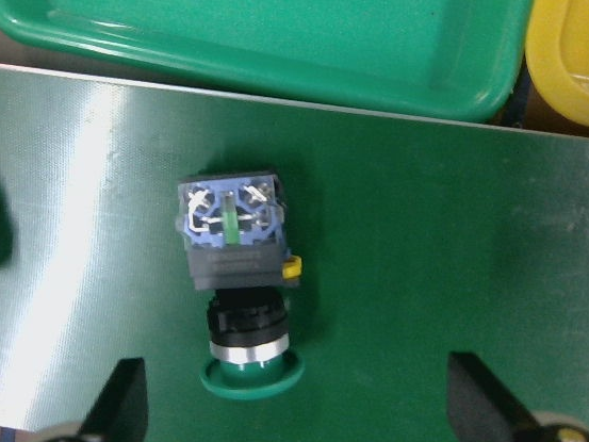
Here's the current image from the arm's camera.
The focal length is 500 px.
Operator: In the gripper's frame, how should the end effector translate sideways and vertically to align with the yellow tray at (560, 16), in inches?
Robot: 4.7 inches to the right, 4.9 inches up
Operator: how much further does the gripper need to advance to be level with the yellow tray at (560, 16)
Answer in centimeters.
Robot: 6.6 centimeters
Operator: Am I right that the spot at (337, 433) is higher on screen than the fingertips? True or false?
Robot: false
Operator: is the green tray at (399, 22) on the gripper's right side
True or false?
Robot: true
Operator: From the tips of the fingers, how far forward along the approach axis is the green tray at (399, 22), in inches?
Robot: 3.9 inches
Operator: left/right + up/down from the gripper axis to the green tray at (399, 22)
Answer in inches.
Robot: 2.3 inches to the right, 5.1 inches up
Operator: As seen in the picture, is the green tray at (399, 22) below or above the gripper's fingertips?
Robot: above
